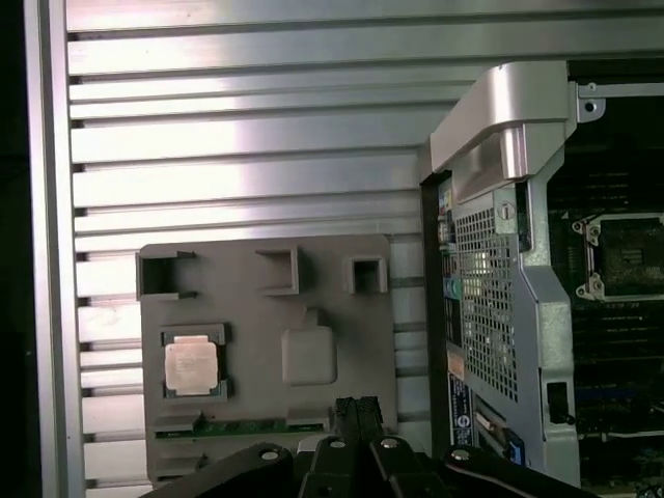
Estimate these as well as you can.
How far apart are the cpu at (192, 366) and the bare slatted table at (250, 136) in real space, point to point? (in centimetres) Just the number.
20.5
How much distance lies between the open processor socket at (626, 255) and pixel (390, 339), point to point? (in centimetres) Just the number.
21.5
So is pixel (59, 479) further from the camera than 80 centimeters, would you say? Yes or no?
No.
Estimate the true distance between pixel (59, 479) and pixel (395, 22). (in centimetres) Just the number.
50.5
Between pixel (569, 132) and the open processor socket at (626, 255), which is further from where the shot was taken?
open processor socket at (626, 255)
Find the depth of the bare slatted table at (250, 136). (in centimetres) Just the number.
36.7
